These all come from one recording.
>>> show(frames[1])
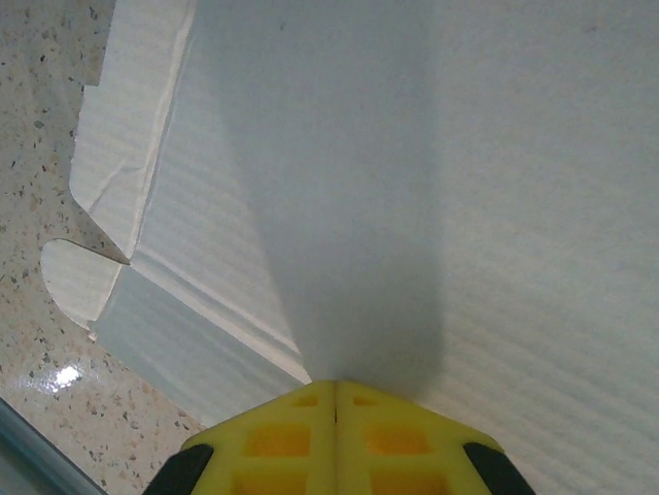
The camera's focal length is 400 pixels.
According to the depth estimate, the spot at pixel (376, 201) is 8.6 cm from the camera.
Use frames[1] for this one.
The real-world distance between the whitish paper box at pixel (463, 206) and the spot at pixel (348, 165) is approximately 2.6 cm.
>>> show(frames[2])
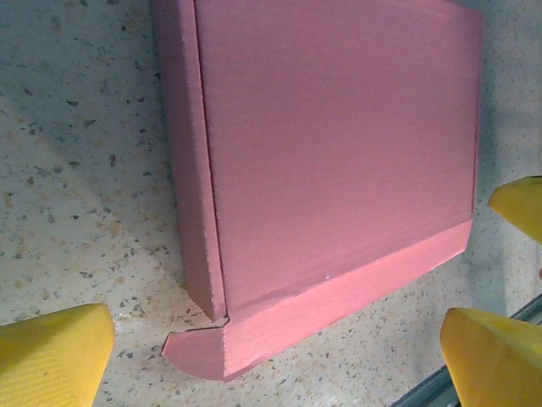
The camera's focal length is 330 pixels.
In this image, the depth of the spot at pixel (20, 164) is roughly 10.2 cm.
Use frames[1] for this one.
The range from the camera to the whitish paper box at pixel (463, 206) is 7.9 cm.
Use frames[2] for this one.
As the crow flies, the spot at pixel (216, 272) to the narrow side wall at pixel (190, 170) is 3.6 cm.
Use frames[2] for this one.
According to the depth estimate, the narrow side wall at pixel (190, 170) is 11.1 cm from the camera.
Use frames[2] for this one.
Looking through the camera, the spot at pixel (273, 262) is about 12.8 cm away.
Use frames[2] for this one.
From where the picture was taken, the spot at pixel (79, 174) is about 11.1 cm away.
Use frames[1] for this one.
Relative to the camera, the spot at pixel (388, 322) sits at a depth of 8.8 cm.
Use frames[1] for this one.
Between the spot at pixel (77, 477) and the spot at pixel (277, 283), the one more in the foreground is the spot at pixel (277, 283).
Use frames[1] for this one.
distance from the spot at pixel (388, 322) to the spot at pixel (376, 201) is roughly 2.6 cm
